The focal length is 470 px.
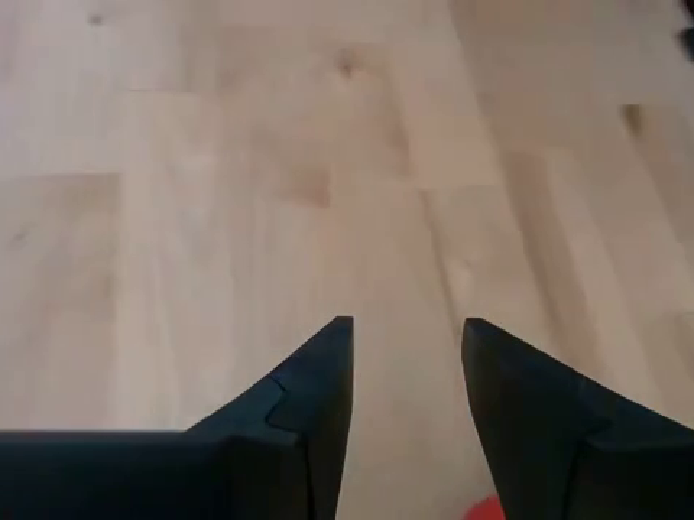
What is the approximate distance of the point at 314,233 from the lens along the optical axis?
216mm

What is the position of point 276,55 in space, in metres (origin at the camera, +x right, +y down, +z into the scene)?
(-0.037, -0.110, 0.252)

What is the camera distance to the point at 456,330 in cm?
20.8

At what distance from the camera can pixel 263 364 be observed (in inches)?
7.48

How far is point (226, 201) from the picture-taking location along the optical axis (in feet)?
0.706

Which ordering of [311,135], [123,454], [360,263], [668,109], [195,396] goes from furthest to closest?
[668,109]
[311,135]
[360,263]
[195,396]
[123,454]

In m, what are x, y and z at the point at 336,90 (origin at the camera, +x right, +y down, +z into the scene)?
(-0.006, -0.090, 0.249)

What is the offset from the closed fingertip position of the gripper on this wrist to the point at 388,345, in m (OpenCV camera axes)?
(0.003, 0.017, 0.091)

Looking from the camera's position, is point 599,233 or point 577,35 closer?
point 599,233

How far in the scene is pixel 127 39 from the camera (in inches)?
9.51

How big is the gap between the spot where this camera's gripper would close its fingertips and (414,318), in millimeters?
99

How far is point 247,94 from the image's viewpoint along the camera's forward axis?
24.0 cm

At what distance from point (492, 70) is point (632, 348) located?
17.3cm

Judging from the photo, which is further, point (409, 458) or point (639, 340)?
point (639, 340)

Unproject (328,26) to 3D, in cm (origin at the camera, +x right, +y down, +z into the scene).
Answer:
(-1.0, -13.3, 26.7)

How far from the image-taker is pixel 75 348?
182 millimetres

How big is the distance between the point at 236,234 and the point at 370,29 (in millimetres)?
150

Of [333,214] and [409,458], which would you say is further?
[333,214]

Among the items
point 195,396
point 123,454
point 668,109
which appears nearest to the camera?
point 123,454

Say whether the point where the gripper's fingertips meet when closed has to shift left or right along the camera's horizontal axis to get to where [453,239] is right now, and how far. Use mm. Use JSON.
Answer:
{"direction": "right", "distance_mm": 37}

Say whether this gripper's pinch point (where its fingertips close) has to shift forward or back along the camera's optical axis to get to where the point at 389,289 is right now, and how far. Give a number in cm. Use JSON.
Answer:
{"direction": "forward", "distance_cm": 10.2}

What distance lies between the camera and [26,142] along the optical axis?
0.694ft

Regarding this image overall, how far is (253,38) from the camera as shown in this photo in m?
0.255

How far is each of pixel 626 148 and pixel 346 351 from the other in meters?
0.255

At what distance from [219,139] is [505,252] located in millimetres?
149

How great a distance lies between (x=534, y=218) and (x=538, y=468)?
0.189 m

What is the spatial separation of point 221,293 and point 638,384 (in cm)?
19.3
